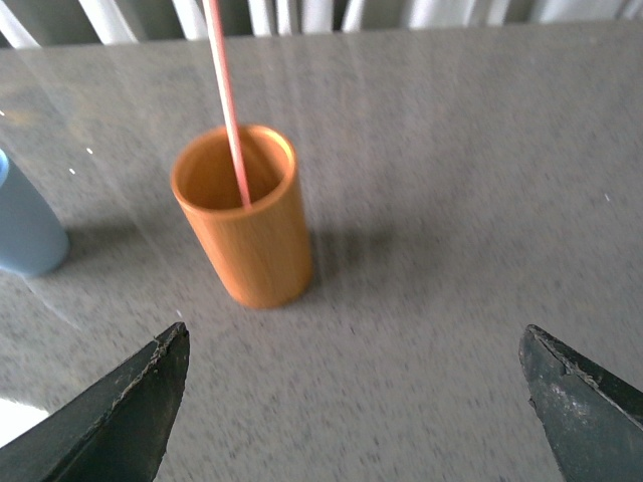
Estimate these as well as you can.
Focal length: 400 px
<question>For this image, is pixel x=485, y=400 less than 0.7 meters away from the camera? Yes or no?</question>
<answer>Yes.</answer>
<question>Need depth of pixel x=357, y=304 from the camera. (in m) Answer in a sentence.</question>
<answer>The camera sees pixel x=357, y=304 at a depth of 0.337 meters.</answer>
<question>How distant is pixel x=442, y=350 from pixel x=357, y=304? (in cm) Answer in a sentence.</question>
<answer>The 3D distance between pixel x=357, y=304 and pixel x=442, y=350 comes to 7.7 centimeters.</answer>
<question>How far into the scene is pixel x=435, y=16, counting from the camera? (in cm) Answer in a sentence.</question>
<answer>Pixel x=435, y=16 is at a depth of 55.2 centimeters.</answer>
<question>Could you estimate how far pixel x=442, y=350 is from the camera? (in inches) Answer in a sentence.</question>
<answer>In camera coordinates, pixel x=442, y=350 has a depth of 12.3 inches.</answer>
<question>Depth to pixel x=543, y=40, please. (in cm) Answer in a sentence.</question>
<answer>Pixel x=543, y=40 has a depth from the camera of 53.8 centimeters.</answer>
